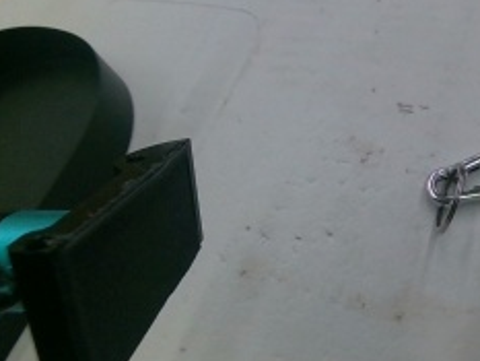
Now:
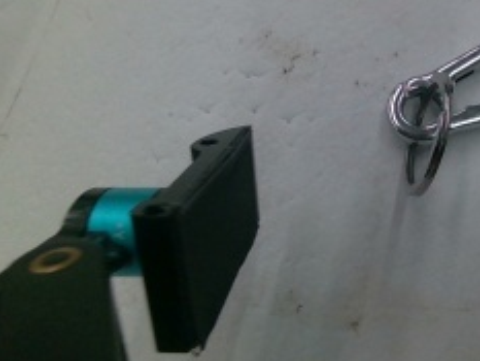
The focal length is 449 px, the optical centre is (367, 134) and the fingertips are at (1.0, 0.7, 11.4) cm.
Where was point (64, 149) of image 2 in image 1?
[217, 199]
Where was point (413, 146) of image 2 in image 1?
[441, 208]
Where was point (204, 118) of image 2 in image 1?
[309, 186]
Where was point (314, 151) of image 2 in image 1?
[378, 209]
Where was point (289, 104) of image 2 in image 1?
[364, 180]
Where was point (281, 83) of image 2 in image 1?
[359, 167]
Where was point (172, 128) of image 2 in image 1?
[288, 191]
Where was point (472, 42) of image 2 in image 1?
out of view
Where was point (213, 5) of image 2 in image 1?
[319, 119]
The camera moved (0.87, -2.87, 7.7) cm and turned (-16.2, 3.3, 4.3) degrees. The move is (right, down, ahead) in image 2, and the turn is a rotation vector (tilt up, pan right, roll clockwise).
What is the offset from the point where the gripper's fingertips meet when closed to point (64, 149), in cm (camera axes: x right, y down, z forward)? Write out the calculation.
Match in image 1: (217, 199)
Lens distortion: small
With the camera's turn undone = (217, 199) rotated by (16.2, -3.3, -4.3) degrees = (189, 84)
Disparity in x = 189 - 64 = 125 px
Pixels from centre = 189 - 367 = -178 px
Depth = (focal length * move right - pixels from centre * move ahead) / disparity = (449 * 0.87 - (-178) * 7.7) / 125 = (390.63 - (-1370.6)) / 125 = 1761.23 / 125 = 14.1 cm
Right of the camera = (x - centre x) * depth / focal length = (64 - 367) * 14.1 / 449 = -9.5 cm
Down from the camera = (y - centre y) * depth / focal length = (149 - 134) * 14.1 / 449 = 0.5 cm
From the fingertips = (right, down, depth) - fingertips = (-9.5, 0.5, 14.1) - (1.0, 0.7, 11.4) = (-10.5, -0.2, 2.7) cm
Would closing now pinch that exact spot? no
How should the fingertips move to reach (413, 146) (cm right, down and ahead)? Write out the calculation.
Match in image 1: (441, 208)
Lens distortion: small
With the camera's turn undone = (441, 208) rotated by (16.2, -3.3, -4.3) degrees = (415, 75)
Disparity in y = 75 - 146 = -71 px
Pixels from centre = 75 - 134 = -59 px
Depth = (focal length * move down - pixels from centre * move ahead) / disparity = (449 * (-2.87) - (-59) * 7.7) / (-71) = (-1288.63 - (-454.3)) / (-71) = -834.33 / (-71) = 11.8 cm
Right of the camera = (x - centre x) * depth / focal length = (413 - 367) * 11.8 / 449 = 1.2 cm
Down from the camera = (y - centre y) * depth / focal length = (146 - 134) * 11.8 / 449 = 0.3 cm
From the fingertips = (right, down, depth) - fingertips = (1.2, 0.3, 11.8) - (1.0, 0.7, 11.4) = (0.2, -0.4, 0.4) cm
Would closing now pinch that exact spot? maybe
